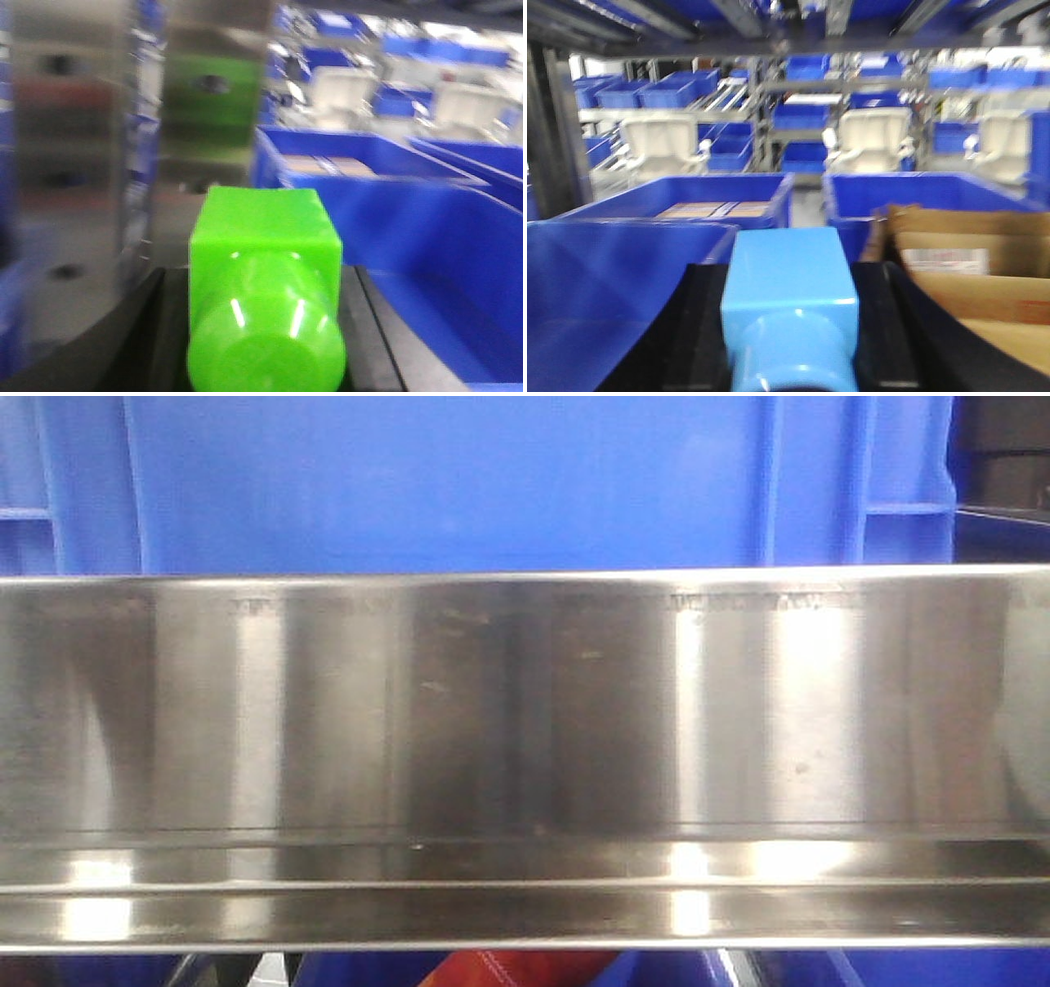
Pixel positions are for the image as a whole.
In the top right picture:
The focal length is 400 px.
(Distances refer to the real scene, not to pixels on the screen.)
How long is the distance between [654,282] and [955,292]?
0.417 m

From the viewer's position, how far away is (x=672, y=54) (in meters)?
0.890

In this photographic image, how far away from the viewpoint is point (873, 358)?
7.8 cm

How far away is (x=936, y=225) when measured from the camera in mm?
544

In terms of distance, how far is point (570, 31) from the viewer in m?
0.758

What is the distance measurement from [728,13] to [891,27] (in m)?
0.376

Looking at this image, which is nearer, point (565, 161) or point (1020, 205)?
point (1020, 205)

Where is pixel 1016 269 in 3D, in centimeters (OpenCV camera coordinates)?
(29.9, 11.1, 53.3)

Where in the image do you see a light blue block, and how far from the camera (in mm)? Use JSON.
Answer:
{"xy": [790, 294], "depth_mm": 87}

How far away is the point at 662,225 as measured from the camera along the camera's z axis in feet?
1.909

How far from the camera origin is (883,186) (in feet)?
3.253

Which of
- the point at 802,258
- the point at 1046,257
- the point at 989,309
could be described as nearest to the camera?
the point at 802,258

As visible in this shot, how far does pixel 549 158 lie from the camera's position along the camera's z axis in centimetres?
82.7

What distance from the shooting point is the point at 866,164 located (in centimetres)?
238.4

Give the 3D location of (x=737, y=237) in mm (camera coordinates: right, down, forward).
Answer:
(-14, 15, 112)

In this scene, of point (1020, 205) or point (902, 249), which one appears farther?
point (1020, 205)

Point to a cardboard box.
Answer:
[968, 270]

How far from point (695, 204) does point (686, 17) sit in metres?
0.438

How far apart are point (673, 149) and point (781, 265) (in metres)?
2.163
